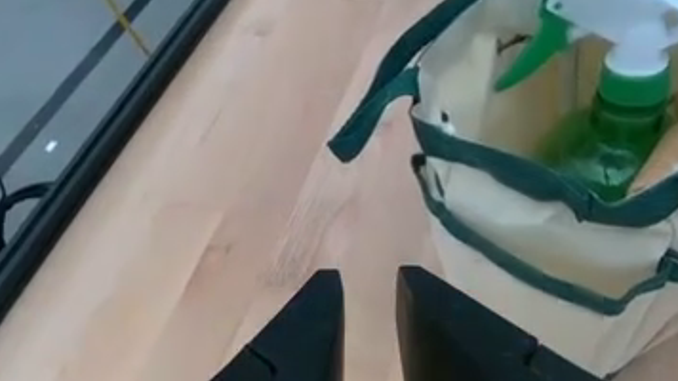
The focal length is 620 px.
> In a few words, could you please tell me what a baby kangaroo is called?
A joey
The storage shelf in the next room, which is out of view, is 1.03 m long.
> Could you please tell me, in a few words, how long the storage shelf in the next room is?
1.03 m
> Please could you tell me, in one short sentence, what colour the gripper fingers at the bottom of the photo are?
The gripper fingers are black.
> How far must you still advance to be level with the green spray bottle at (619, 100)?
Something like 19.6 cm.
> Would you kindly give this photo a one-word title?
Bag
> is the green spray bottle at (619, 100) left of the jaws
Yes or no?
no
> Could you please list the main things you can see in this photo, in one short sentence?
There is a cream fabric bag with dark green trim, a spray bottle, a wooden surface and two gripper fingers.
